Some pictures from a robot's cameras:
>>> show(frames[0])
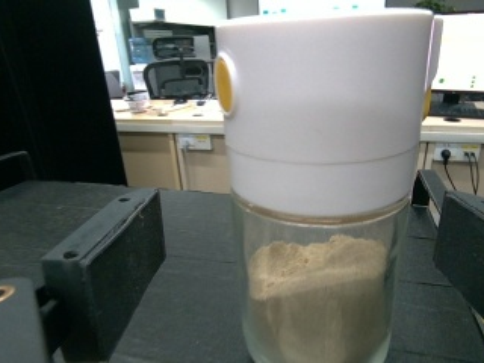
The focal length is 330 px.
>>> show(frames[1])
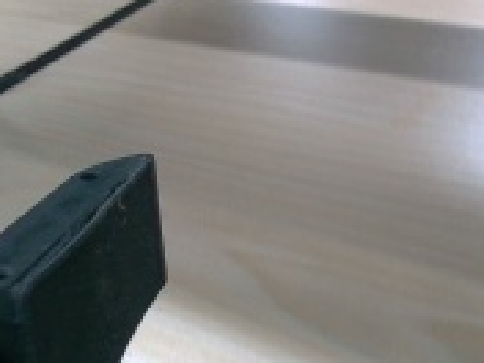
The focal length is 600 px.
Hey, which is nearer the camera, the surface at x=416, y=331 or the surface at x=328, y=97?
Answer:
In the depth comparison of the surface at x=416, y=331 and the surface at x=328, y=97, the closer one is the surface at x=416, y=331.
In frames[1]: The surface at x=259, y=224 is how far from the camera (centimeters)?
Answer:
Along the camera's viewing axis, the surface at x=259, y=224 is 24 centimetres out.
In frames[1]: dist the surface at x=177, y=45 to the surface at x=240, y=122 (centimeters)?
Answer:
Taking depth into account, the surface at x=177, y=45 and the surface at x=240, y=122 are 10 centimetres apart.
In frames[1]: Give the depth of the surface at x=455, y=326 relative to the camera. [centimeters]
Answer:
The surface at x=455, y=326 appears at a camera distance of 19 centimetres.
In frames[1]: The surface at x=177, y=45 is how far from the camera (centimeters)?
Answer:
The image puts the surface at x=177, y=45 at a depth of 38 centimetres.
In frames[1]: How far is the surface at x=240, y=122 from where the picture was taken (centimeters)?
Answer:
The camera is separated from the surface at x=240, y=122 by 30 centimetres.
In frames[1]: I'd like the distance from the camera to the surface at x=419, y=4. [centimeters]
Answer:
The range from the camera to the surface at x=419, y=4 is 38 centimetres.
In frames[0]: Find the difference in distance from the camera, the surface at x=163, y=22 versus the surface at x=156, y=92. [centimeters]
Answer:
The depth of the surface at x=163, y=22 exceeds that of the surface at x=156, y=92 by 189 centimetres.
